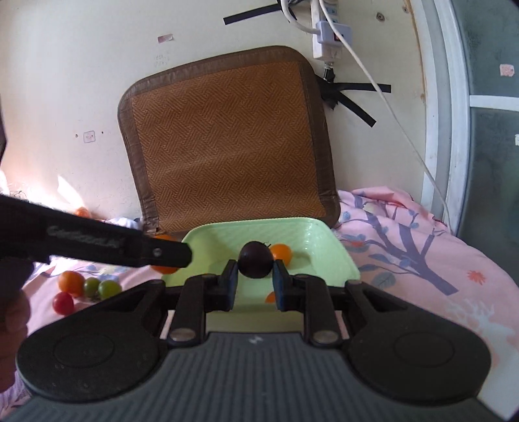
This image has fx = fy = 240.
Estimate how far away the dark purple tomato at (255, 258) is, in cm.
14.3
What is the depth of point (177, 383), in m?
0.039
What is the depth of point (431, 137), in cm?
41.4
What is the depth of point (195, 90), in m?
0.387
